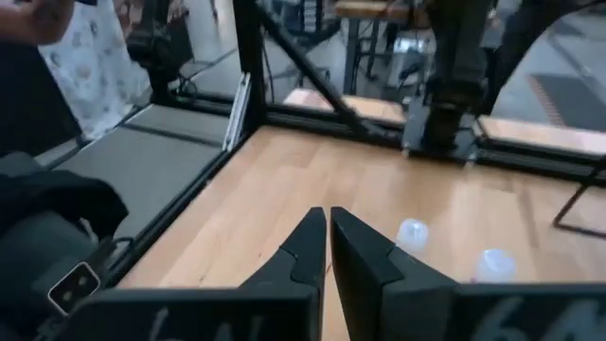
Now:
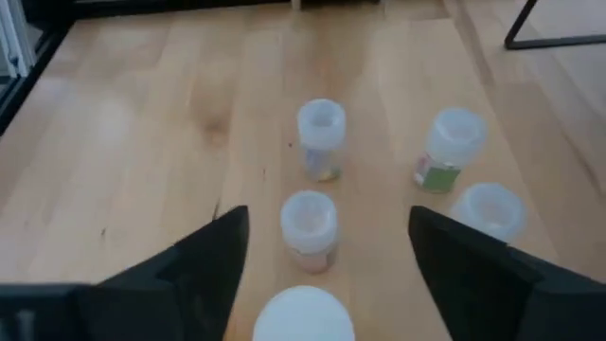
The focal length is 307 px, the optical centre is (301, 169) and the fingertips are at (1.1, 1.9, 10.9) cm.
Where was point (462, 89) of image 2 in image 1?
[513, 244]
